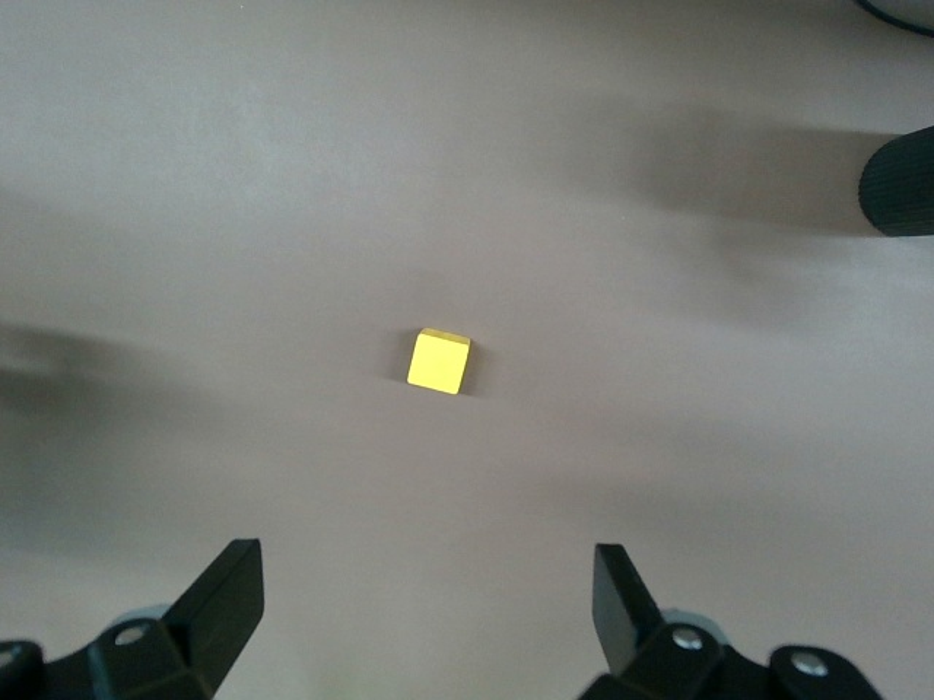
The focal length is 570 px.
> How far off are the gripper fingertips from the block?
37.5 centimeters
